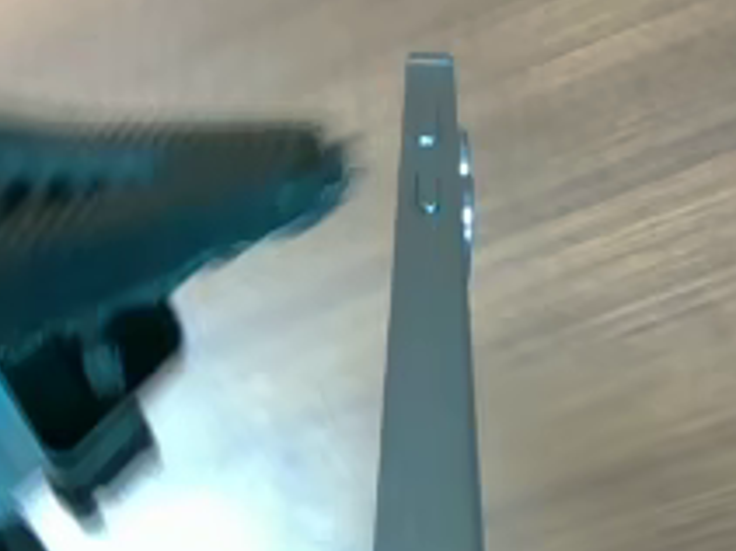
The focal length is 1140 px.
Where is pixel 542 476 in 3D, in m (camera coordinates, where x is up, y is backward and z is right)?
(-0.071, -0.392, 0.061)

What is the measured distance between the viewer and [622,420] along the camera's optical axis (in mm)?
388

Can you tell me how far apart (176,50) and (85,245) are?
0.434 metres

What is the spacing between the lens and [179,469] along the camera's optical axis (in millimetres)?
446

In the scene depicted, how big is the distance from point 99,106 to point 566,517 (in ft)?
0.946

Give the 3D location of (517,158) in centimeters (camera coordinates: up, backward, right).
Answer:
(4.5, -44.1, 5.9)

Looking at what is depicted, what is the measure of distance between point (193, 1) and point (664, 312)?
26.6cm

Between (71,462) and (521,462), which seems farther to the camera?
(521,462)

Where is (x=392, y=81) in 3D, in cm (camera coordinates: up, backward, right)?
(8.0, -47.3, 1.1)

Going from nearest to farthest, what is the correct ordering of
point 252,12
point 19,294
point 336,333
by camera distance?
point 19,294, point 336,333, point 252,12

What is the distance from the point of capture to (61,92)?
0.541 metres

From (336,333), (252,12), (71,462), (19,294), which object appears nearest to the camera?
(19,294)

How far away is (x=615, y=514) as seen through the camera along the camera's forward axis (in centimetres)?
37.8

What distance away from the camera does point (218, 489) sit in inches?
17.20

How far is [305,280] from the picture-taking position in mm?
455

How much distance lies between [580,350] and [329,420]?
99mm

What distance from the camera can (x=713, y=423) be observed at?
37.7 cm

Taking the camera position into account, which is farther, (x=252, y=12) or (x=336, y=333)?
(x=252, y=12)

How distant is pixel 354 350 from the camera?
436mm

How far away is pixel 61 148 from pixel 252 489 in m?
0.320

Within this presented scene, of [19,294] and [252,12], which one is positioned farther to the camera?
[252,12]

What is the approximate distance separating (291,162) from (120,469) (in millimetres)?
121

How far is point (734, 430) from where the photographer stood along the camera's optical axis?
37.3 centimetres
